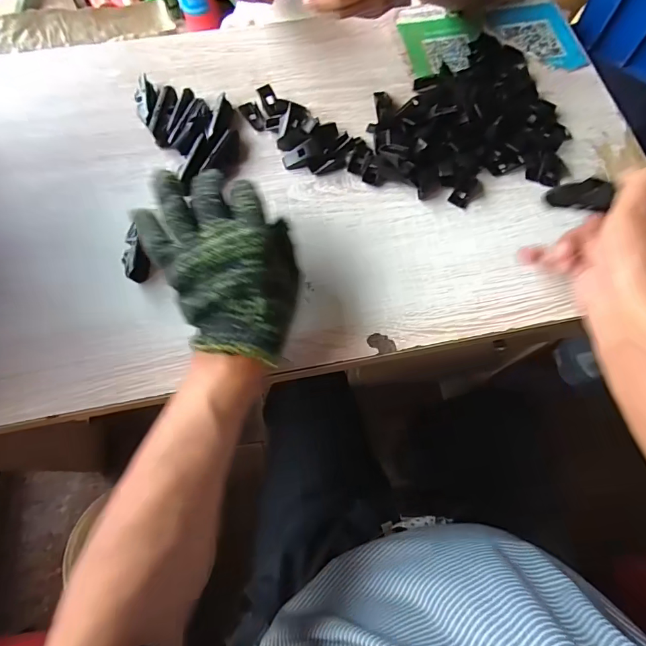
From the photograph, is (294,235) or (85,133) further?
(85,133)

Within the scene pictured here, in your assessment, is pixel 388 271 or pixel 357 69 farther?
pixel 357 69

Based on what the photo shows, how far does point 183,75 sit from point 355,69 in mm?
208

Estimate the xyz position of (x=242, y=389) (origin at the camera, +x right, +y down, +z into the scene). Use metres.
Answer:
(-0.063, 0.052, 0.325)

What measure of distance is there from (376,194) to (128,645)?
42.3 cm

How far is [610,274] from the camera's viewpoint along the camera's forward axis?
31.8 cm

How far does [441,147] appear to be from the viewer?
0.444m

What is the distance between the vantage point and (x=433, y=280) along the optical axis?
16.32 inches

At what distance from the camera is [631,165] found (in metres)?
0.456

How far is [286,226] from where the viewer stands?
39.5 centimetres

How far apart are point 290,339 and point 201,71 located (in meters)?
0.358

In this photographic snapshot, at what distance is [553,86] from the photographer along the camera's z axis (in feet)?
1.618

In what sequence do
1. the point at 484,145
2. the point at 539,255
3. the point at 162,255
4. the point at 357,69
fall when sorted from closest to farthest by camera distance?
the point at 162,255, the point at 539,255, the point at 484,145, the point at 357,69

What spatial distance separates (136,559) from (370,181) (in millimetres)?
396

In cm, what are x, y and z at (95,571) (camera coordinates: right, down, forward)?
(-14.5, 15.8, 26.7)

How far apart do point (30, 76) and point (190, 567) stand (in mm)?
576

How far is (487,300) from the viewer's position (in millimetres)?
407

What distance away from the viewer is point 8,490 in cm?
100.4

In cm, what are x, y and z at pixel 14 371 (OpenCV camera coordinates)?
(-32.4, 5.1, 43.8)

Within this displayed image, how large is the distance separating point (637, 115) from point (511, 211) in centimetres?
44.6

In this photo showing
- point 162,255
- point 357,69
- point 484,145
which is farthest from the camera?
point 357,69

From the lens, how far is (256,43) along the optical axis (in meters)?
0.520

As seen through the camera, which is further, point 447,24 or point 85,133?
point 447,24
